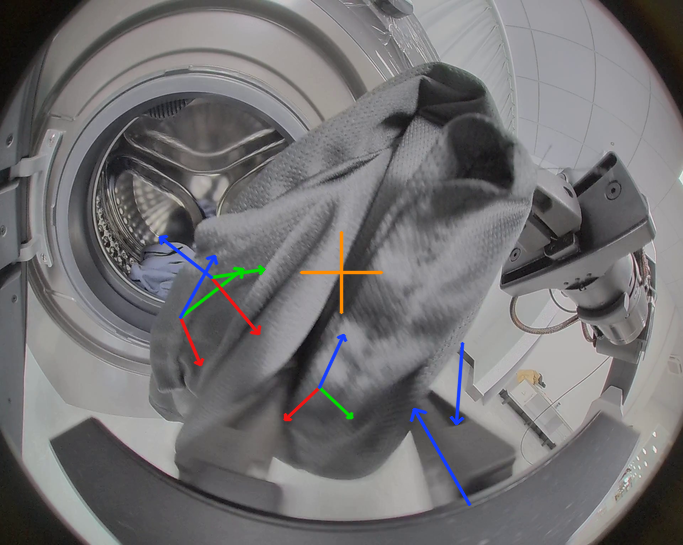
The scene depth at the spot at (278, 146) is 37 centimetres.
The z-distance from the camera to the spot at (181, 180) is 29 centimetres.
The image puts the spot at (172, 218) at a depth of 32 centimetres.
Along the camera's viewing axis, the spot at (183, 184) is 30 centimetres out.
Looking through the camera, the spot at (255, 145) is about 34 centimetres away.
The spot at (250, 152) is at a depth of 34 centimetres.
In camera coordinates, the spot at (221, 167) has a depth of 32 centimetres.
